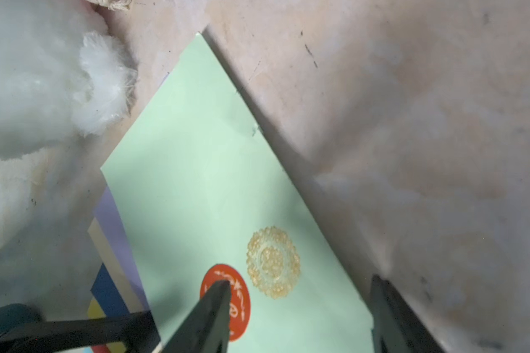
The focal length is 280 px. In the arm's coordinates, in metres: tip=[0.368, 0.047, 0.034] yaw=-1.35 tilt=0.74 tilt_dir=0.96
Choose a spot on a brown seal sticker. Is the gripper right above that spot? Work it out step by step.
Brown seal sticker: pixel (272, 258)
Spot straight below the gripper: (323, 271)
Gap right in the image ~ -0.025 m
Gap up in the image ~ 0.001 m
Image right, in the arm's axes = (cos(yaw), sin(yaw)) = (cos(-1.35), sin(-1.35)) = (0.219, -0.976)
Image up, in the arm's axes = (-sin(yaw), cos(yaw)) = (0.976, 0.219)
Move = gap right * image right + gap up * image up = -0.025 * (0.219, -0.976) + 0.001 * (0.976, 0.219) = (-0.004, 0.025) m
New position = tip + move = (0.368, 0.047) + (-0.004, 0.025) = (0.364, 0.072) m
Length of the move = sqrt((-0.004)**2 + 0.025**2) = 0.025 m
Lined up (within 0.02 m)? 0.025 >= 0.02, so no
